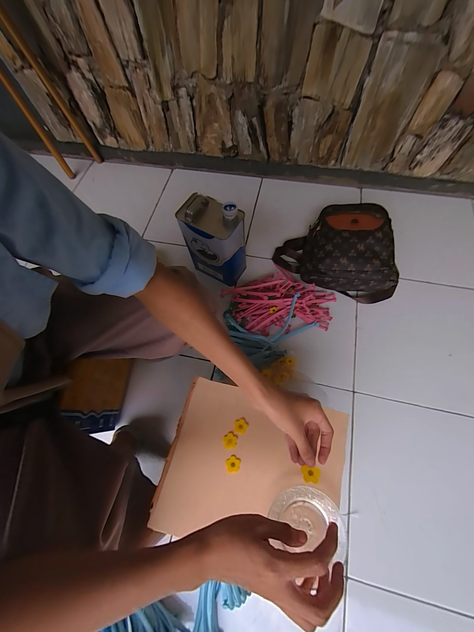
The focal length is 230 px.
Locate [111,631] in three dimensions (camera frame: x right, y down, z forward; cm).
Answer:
(-23.7, 59.5, 44.3)

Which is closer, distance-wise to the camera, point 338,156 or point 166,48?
point 166,48

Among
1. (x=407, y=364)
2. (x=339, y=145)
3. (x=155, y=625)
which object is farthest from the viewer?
(x=339, y=145)

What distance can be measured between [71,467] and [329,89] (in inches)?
43.04

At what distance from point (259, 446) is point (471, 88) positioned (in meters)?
1.030

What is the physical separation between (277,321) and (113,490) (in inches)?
20.98

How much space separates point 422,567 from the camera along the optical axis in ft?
1.650

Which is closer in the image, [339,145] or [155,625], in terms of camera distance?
[155,625]

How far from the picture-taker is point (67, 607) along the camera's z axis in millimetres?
201

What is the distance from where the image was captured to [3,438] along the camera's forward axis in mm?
322

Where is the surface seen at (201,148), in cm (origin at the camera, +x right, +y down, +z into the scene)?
(-13.8, -64.9, 90.9)

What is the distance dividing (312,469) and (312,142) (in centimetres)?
95.4

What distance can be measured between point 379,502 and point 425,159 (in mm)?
1039

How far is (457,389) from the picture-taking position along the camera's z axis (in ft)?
2.066

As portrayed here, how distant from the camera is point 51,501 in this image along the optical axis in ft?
0.940

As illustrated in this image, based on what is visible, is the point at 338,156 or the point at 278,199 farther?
the point at 278,199

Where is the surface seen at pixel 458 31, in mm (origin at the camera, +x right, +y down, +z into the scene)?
(512, -660, 543)

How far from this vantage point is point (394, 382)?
65.3 centimetres

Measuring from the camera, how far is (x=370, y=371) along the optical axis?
673mm

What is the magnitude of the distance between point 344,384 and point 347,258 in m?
0.351

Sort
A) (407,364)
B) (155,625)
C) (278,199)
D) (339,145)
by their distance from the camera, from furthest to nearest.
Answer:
(278,199) → (339,145) → (407,364) → (155,625)

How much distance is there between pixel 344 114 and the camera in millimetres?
726

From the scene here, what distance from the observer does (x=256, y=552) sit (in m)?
0.224
